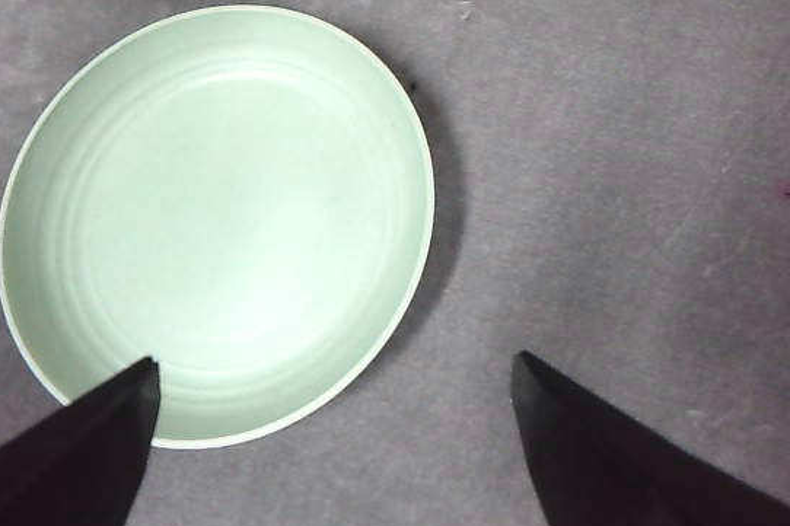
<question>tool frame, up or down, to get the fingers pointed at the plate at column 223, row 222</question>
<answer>down</answer>
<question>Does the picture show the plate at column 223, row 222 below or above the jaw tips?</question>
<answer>above</answer>
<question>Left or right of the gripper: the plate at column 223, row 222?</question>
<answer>left</answer>
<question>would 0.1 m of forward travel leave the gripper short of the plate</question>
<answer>yes</answer>
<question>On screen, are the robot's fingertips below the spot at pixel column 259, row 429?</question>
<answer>no</answer>
